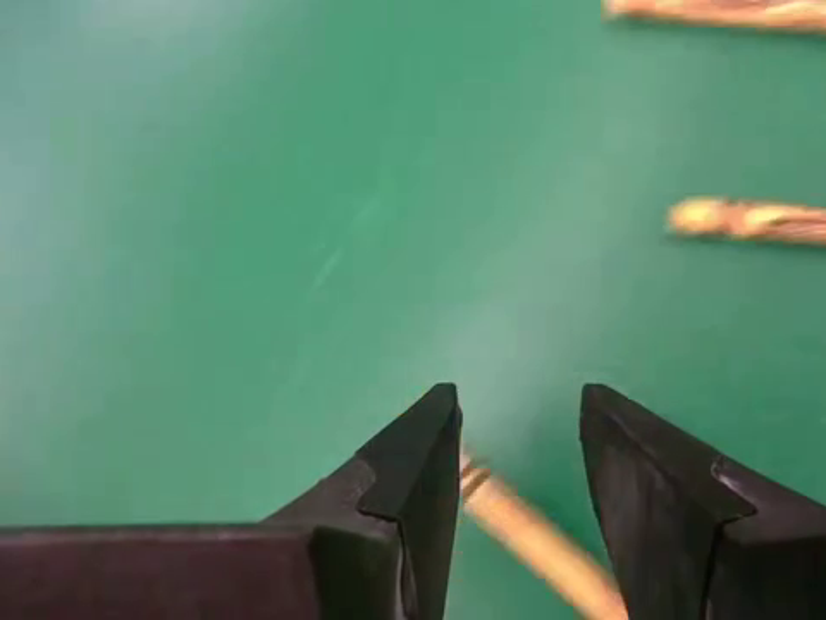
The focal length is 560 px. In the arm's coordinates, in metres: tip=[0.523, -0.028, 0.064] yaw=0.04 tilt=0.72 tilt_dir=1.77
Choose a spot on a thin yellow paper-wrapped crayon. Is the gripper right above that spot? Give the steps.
Thin yellow paper-wrapped crayon: at (532, 543)
Spot straight below the gripper: (532, 449)
Gap right in the picture ≈ -0.001 m
Gap up in the picture ≈ -0.025 m
Picture right, in the arm's axes = (cos(yaw), sin(yaw)) = (cos(0.04), sin(0.04)) = (0.999, 0.040)
Picture up, in the arm's axes = (-sin(yaw), cos(yaw)) = (-0.040, 0.999)
Move = gap right · picture right + gap up · picture up = -0.001 · (0.999, 0.040) + (-0.025) · (-0.040, 0.999) = (0.000, -0.025) m
Goal = tip + move = (0.523, -0.028) + (0.000, -0.025) = (0.523, -0.053) m
Distance to move = √(0.000² + (-0.025)²) = 0.025 m
Lined up (within 0.02 m)? 0.025 ≥ 0.02, so no
